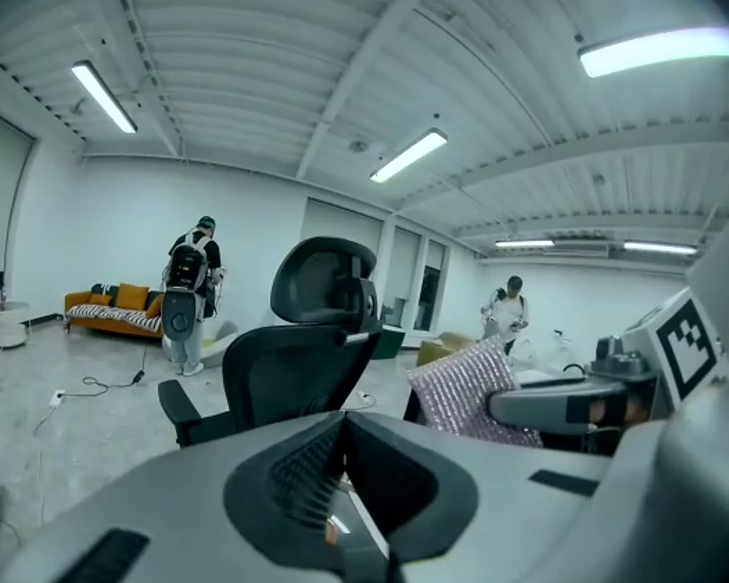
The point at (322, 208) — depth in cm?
356
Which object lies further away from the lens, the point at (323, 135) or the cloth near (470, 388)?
point at (323, 135)
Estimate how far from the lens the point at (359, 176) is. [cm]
315
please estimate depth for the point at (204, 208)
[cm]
255
